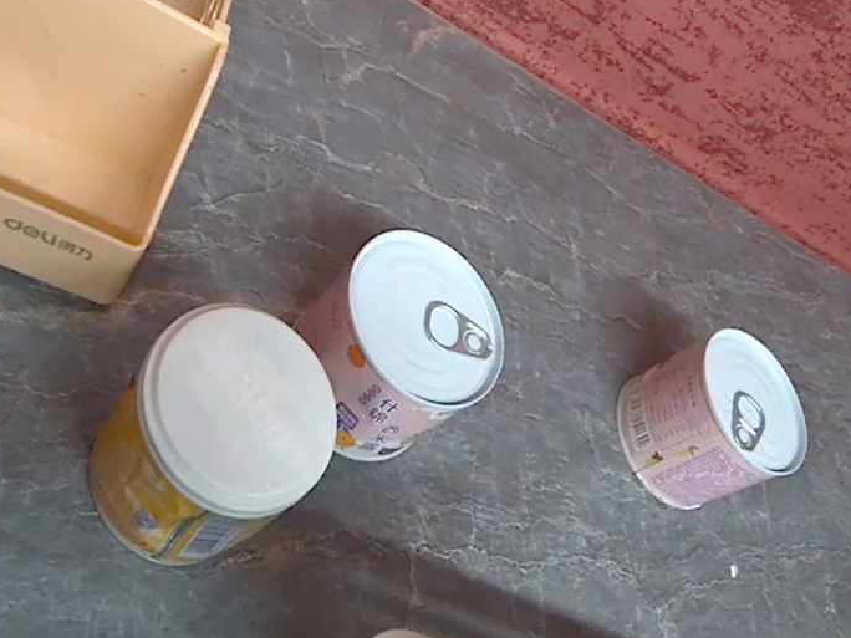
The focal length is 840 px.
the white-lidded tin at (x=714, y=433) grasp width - 9.7 cm.
